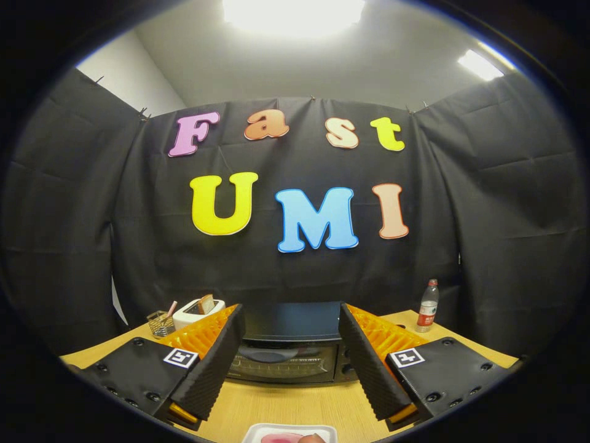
camera range to point x=236, y=284:
72.7 cm.
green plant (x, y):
Not visible.
the toaster oven at pixel x=288, y=347 ↔ point x=183, y=241 distance:
67.0 cm.
